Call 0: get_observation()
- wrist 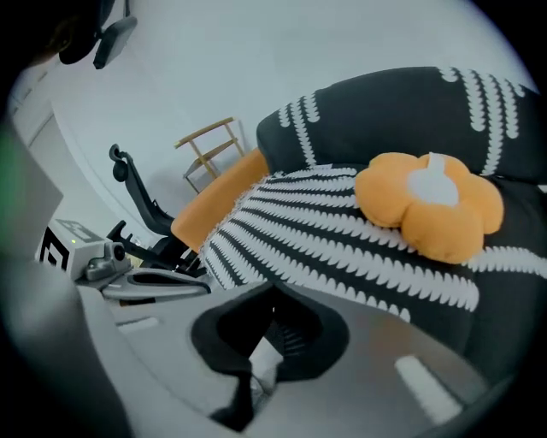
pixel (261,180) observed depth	62.4 centimeters
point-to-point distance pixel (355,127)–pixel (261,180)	45.6 centimeters
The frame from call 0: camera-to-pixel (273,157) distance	60.5 centimeters
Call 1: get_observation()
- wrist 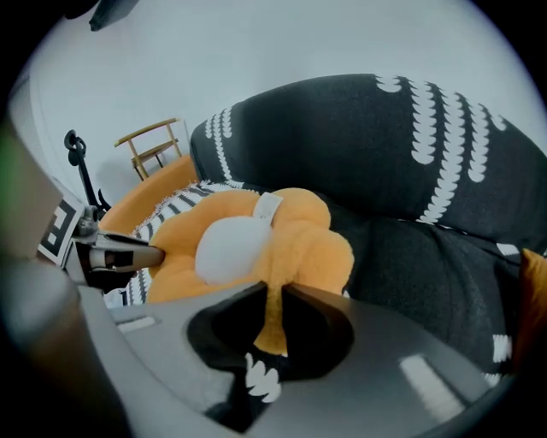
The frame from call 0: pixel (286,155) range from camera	55.3 centimeters
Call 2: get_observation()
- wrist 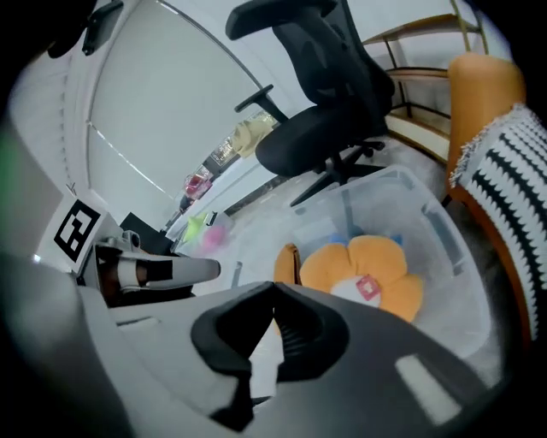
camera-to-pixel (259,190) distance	126.2 centimeters
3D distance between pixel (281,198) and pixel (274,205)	8.6 centimeters
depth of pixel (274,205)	105.3 centimeters
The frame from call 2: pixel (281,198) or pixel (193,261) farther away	Pixel (281,198)
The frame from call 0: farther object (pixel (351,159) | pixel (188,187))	Pixel (188,187)
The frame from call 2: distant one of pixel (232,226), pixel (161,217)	Pixel (161,217)
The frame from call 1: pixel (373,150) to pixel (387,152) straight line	2.7 centimeters
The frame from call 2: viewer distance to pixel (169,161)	132.2 centimeters
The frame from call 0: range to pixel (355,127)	32.0 centimeters
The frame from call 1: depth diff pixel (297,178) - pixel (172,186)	-20.3 centimeters
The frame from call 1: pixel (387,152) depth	17.4 centimeters
